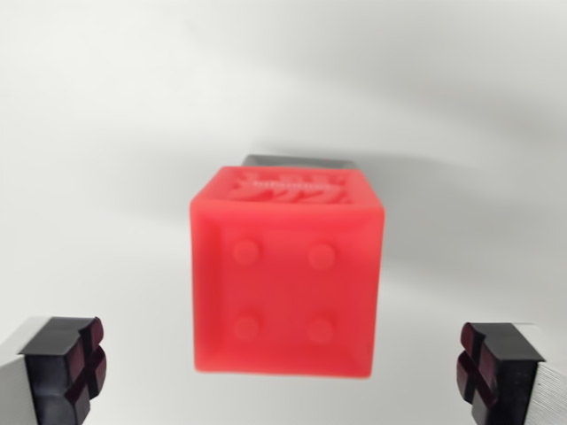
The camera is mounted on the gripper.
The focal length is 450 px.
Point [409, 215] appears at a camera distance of 23 cm.
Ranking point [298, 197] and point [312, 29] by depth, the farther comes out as point [312, 29].
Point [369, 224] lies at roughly 12 cm from the camera.
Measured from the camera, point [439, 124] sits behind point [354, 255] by 9 cm.
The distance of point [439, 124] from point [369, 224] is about 12 cm.
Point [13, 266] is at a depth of 24 cm.
